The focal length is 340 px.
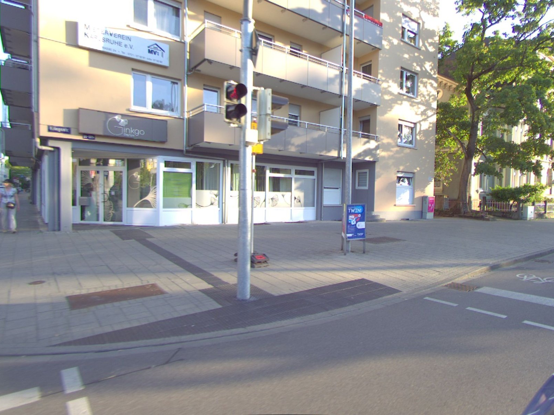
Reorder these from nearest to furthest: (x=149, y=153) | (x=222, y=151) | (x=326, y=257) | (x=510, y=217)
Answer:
1. (x=326, y=257)
2. (x=149, y=153)
3. (x=222, y=151)
4. (x=510, y=217)

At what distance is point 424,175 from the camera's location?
20.0 metres

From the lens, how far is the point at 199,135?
12.2 m

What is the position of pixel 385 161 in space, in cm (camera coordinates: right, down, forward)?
(574, -235, 1788)

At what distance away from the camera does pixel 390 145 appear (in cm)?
1803

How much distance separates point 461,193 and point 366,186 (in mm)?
8512

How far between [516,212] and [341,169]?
1456cm

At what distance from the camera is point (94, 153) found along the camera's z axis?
1327 centimetres

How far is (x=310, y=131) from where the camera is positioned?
14.7 meters

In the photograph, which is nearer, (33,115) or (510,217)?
(33,115)

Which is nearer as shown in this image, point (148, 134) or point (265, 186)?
point (148, 134)

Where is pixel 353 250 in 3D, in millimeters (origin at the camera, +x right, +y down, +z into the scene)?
(2004, 1089, 8985)

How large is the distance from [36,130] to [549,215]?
32461 millimetres

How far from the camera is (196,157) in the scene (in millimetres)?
13661

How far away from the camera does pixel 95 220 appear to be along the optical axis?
13.4 meters

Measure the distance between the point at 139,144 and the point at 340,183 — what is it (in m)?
10.2

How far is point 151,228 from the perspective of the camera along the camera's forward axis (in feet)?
40.1

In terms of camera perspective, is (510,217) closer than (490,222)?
No

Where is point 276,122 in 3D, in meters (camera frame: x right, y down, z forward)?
(0.00, -1.25, 5.21)

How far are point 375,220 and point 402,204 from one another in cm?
298

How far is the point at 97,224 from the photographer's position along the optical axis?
12974mm

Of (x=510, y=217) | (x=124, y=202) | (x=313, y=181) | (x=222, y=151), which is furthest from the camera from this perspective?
(x=510, y=217)

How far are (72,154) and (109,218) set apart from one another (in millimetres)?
2914
